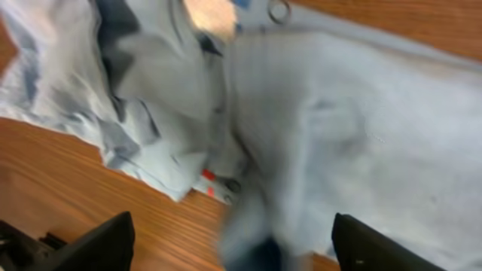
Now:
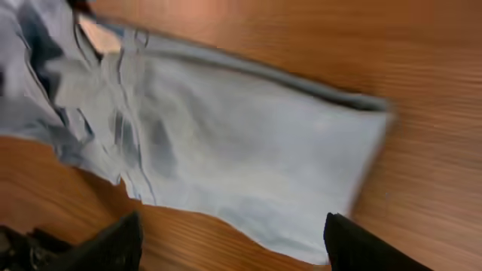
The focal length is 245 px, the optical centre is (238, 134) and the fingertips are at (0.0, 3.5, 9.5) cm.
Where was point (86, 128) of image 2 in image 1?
[151, 127]
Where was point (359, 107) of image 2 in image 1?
out of view
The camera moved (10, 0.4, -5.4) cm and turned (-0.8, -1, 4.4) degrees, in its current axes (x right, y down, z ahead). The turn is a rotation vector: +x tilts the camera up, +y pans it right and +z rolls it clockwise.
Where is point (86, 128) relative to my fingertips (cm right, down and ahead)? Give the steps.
In image 1: (151, 127)
Lens distortion: small
Corrected for the turn = (151, 127) rotated by (0.8, 1, -4.4) degrees = (155, 130)
Shift in x = 155 - 86 = 69 px
Pixels from centre = 155 - 238 = -83 px
Depth = (focal length × move right - pixels from centre × move ahead) / shift = (245 × 10 - (-83) × (-5.4)) / 69 = (2450 - 448.2) / 69 = 2001.8 / 69 = 29.0 cm
Right of the camera = (x - centre x) × depth / focal length = (86 - 238) × 29.0 / 245 = -18.0 cm
Down from the camera = (y - centre y) × depth / focal length = (128 - 134) × 29.0 / 245 = -0.7 cm
From the fingertips = (right, down, depth) - fingertips = (-18.0, -0.7, 29.0) - (0.0, 3.5, 9.5) = (-18.0, -4.2, 19.5) cm
Between the fingers? no
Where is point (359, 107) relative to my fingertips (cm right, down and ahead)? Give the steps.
In image 1: out of view, so can't triangulate
Depth by eye ≈ 17.1 cm
Right of the camera = (x - centre x) × depth / focal length = (359 - 238) × 17.1 / 245 = 8.4 cm
Down from the camera = (y - centre y) × depth / focal length = (107 - 134) × 17.1 / 245 = -1.9 cm
From the fingertips = (right, down, depth) - fingertips = (8.4, -1.9, 17.1) - (0.0, 3.5, 9.5) = (8.4, -5.4, 7.6) cm
Between the fingers? no
